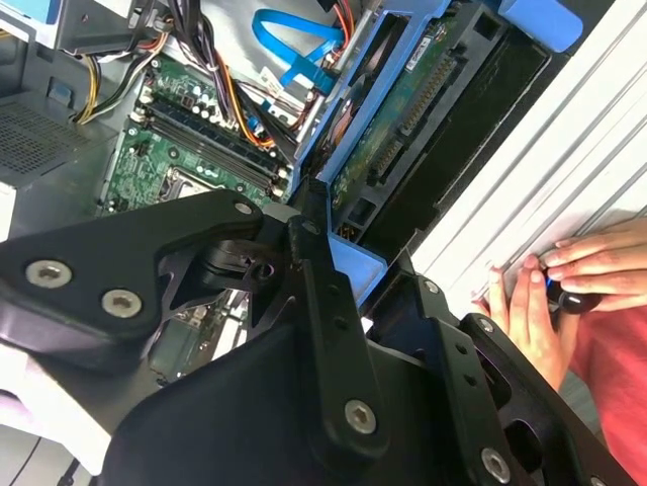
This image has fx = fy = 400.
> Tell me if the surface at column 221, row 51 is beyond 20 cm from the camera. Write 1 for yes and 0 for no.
1
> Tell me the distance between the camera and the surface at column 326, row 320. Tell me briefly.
Close to 8.2 cm.
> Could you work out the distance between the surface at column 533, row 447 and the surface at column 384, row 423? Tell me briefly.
Straight line: 5.4 cm.
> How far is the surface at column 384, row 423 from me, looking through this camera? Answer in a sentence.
It's about 6.6 cm away.
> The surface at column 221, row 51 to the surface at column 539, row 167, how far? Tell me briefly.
Just about 34.0 cm.
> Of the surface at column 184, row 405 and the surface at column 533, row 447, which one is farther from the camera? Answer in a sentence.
The surface at column 533, row 447 lies farther out.
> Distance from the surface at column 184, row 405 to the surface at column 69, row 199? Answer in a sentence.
I get 38.5 cm.
